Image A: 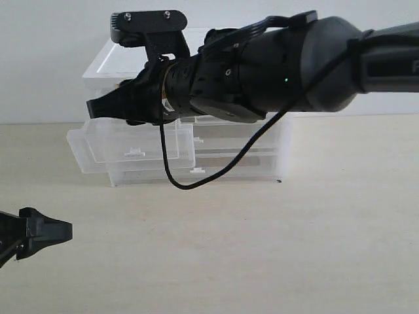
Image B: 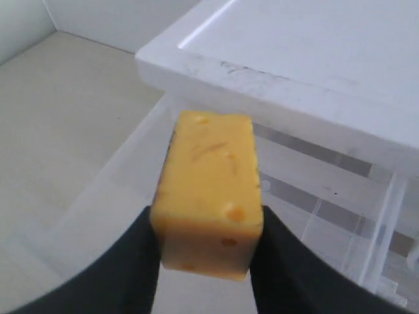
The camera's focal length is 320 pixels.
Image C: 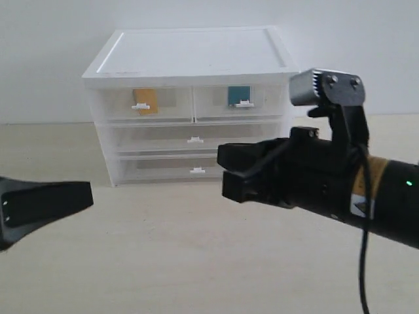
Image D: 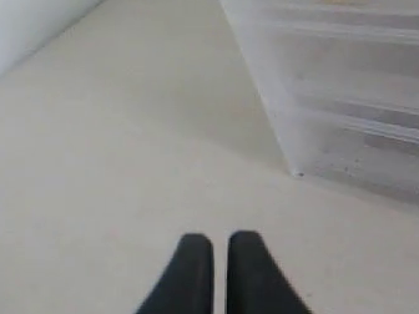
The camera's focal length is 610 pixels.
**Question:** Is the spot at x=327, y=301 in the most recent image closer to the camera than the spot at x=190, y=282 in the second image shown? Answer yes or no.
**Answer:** No

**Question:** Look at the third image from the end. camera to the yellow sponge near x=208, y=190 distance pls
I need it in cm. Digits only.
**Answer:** 9.9

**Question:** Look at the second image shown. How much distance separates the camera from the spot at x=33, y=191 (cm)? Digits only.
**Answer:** 43.7

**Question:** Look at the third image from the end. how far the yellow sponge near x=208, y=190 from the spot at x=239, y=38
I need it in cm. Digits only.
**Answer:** 12.8

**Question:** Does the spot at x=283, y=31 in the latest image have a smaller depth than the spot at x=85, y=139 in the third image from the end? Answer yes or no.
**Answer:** Yes

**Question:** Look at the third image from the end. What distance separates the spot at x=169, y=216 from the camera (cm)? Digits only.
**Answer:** 9.3

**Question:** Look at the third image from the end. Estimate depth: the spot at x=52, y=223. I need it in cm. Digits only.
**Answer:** 39.8

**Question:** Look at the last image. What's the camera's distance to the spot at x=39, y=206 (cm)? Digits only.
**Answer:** 61.3

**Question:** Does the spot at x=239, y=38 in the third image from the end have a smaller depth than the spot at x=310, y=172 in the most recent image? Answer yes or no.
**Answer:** Yes

